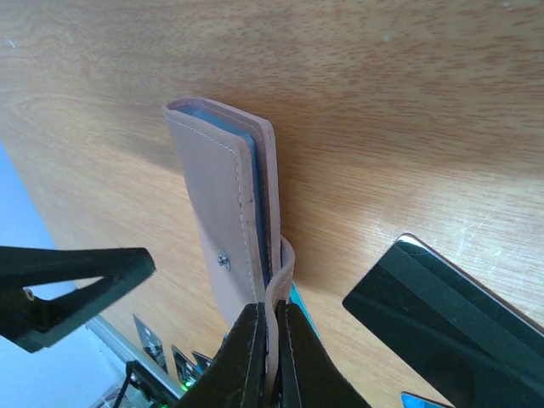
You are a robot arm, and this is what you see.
Question: So how far is the spot at [195, 13] from the spot at [138, 174]?
Options: 8 centimeters | 12 centimeters | 5 centimeters
Answer: 12 centimeters

Question: Which has the larger distance to the camera, the spot at [427, 368] or the spot at [106, 138]?
Options: the spot at [427, 368] | the spot at [106, 138]
Answer: the spot at [106, 138]

Question: camera to the spot at [138, 174] distance pls
Options: 22 centimeters | 45 centimeters | 94 centimeters
Answer: 22 centimeters

Question: whats closer to the camera the spot at [388, 160] or the spot at [195, 13]
Options: the spot at [195, 13] | the spot at [388, 160]
Answer: the spot at [388, 160]

